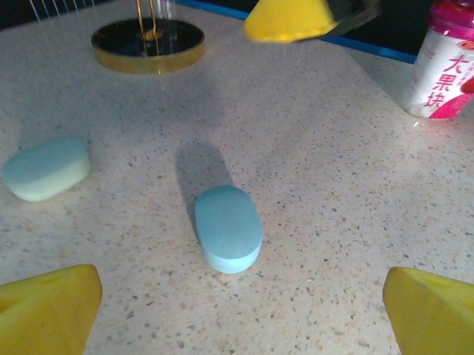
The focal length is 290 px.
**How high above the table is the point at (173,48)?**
2.1 centimetres

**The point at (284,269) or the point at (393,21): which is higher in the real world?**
the point at (393,21)

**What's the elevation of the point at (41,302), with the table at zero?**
10.7 centimetres

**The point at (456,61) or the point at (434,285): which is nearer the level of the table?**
the point at (456,61)

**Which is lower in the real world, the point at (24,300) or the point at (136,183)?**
the point at (136,183)

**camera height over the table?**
17.6 centimetres

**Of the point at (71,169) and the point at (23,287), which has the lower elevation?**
the point at (71,169)

